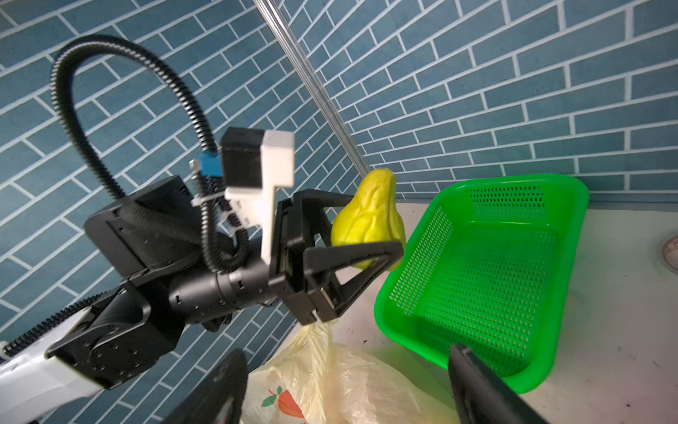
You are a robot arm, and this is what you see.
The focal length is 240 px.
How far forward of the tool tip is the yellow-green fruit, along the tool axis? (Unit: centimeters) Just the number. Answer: 10.6
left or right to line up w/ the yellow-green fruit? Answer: right
